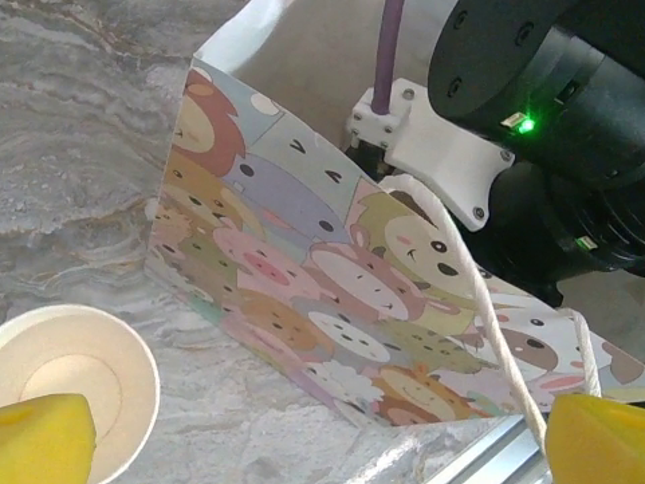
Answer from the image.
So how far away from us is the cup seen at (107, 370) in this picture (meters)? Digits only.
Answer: 0.347
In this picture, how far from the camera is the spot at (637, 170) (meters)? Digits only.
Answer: 0.162
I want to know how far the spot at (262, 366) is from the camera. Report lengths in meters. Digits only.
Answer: 0.408
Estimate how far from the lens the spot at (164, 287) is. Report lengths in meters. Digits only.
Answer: 0.397
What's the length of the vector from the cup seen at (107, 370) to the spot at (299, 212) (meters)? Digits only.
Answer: 0.215
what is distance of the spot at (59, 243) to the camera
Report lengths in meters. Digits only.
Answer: 0.379
